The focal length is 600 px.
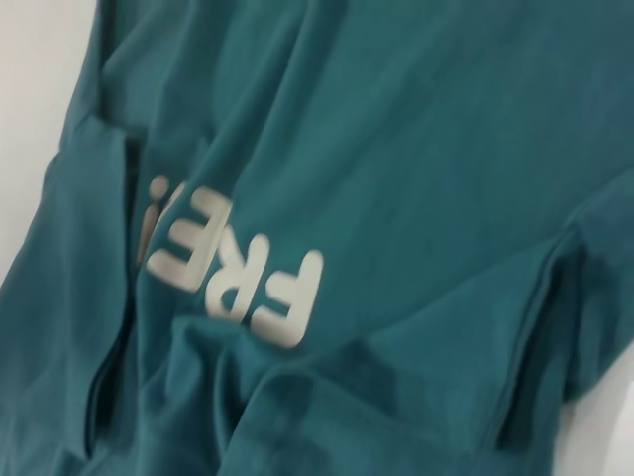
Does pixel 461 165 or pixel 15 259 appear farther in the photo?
pixel 15 259

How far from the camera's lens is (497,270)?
229mm

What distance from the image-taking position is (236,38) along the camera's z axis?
13.63 inches

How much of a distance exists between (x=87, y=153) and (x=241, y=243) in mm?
145

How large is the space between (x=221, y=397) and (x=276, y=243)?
78mm

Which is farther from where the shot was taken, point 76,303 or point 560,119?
point 76,303

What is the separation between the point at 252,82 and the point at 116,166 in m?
0.102

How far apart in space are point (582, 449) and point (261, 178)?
0.189m

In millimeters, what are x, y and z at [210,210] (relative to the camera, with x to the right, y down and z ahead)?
(-61, -16, 324)

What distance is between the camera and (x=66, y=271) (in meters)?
0.379

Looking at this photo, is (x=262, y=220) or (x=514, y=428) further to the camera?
(x=262, y=220)

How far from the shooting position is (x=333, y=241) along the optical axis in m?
0.277

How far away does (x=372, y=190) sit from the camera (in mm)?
270

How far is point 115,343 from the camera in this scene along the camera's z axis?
334mm

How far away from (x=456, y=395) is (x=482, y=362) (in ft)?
0.053

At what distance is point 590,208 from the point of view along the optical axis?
21.4 cm

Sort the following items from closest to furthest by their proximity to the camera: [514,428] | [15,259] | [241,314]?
[514,428], [241,314], [15,259]

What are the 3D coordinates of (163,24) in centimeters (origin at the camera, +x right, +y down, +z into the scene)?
(-10.1, -13.8, 38.5)

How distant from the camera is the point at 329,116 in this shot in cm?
29.3

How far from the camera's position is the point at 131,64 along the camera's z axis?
395 millimetres

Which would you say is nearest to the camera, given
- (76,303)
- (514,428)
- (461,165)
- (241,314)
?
(514,428)

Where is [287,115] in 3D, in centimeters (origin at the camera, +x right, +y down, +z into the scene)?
(-1.8, -6.4, 30.5)

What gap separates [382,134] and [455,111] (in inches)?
1.35
